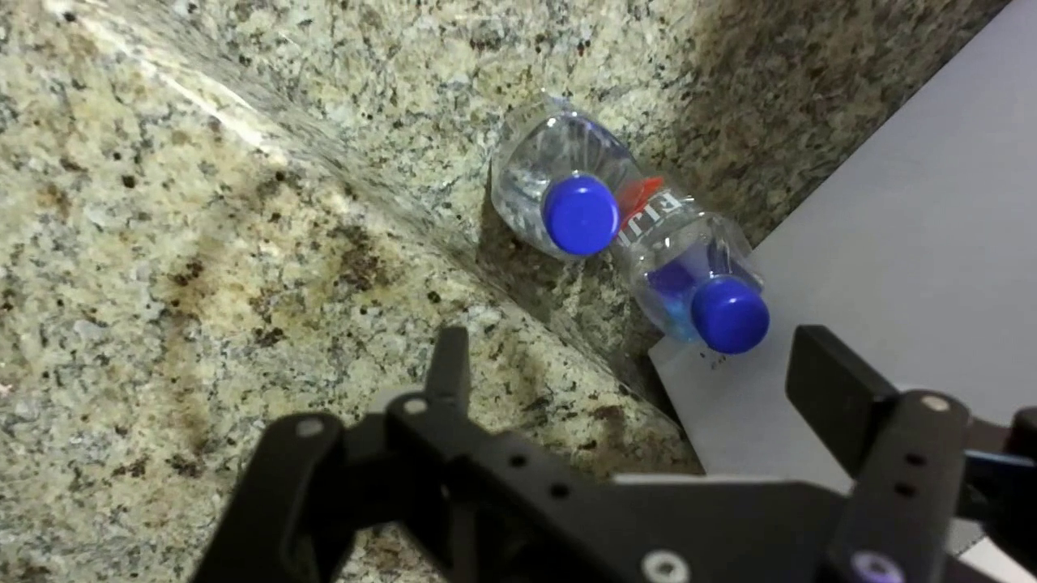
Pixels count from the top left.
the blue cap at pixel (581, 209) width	3cm
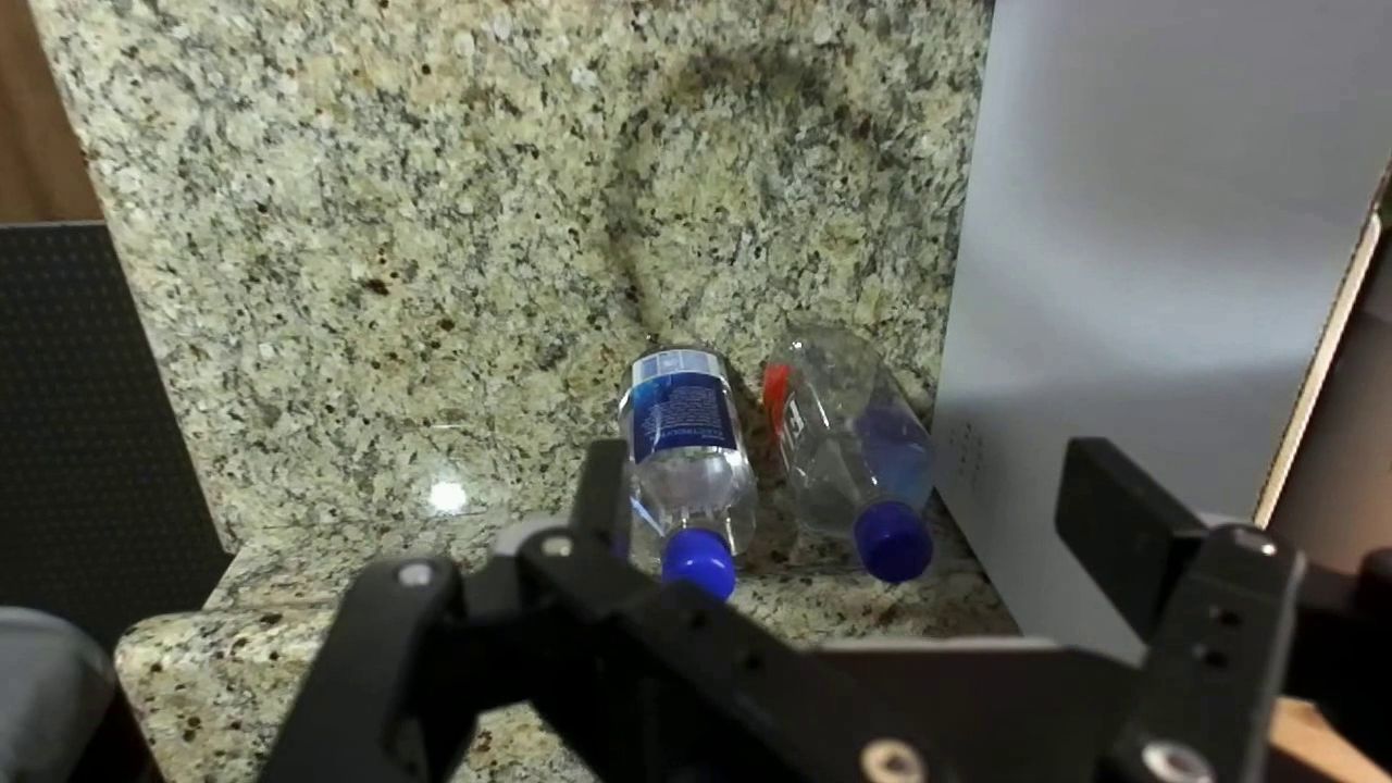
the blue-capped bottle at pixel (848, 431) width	7cm
